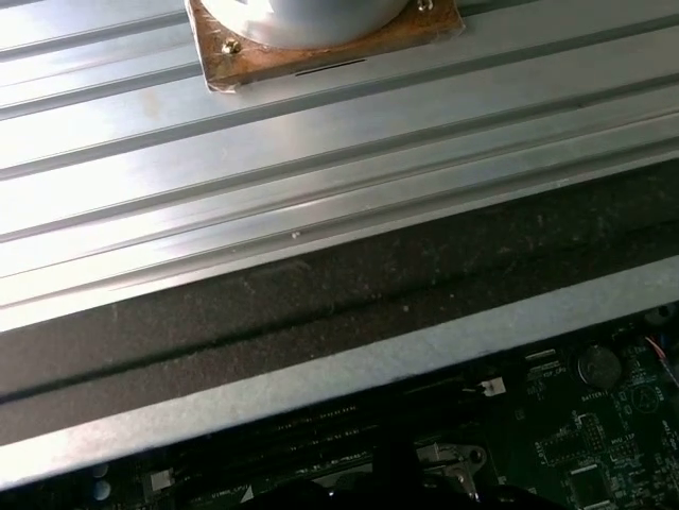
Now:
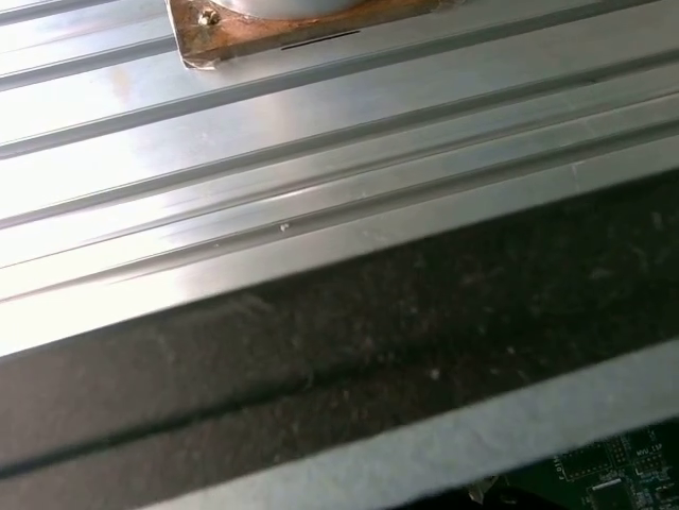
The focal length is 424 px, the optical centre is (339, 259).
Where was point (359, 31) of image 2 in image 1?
[365, 59]
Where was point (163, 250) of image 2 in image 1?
[183, 255]
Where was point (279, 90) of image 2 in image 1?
[293, 112]
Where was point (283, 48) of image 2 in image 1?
[297, 74]
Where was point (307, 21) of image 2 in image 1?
[319, 51]
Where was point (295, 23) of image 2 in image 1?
[308, 53]
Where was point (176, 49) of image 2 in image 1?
[201, 74]
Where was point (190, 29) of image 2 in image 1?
[214, 57]
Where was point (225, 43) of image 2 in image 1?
[245, 69]
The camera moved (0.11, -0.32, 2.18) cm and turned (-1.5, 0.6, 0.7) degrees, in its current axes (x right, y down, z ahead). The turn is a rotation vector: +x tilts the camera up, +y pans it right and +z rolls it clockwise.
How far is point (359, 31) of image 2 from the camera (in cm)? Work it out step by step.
Same point in image 1: (365, 59)
Lens distortion: small
Without the rotation = (365, 59) rotated by (1.5, -0.6, -0.7) degrees = (358, 45)
Parallax in y = 45 − 31 = 14 px
Pixels from centre = 45 − 259 = -214 px
Depth = (focal length × move down − pixels from centre × move ahead) ÷ parallax = (424 × (-0.32) − (-214) × 2.18) ÷ 14 = (-135.68 − (-466.52)) ÷ 14 = 330.84 ÷ 14 = 23.6 cm
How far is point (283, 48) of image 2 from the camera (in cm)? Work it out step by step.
Same point in image 1: (297, 74)
Lens distortion: small
Without the rotation = (297, 74) rotated by (1.5, -0.6, -0.7) degrees = (290, 61)
Parallax in y = 61 − 48 = 13 px
Pixels from centre = 61 − 259 = -198 px
Depth = (focal length × move down − pixels from centre × move ahead) ÷ parallax = (424 × (-0.32) − (-198) × 2.18) ÷ 13 = (-135.68 − (-431.64)) ÷ 13 = 295.96 ÷ 13 = 22.8 cm
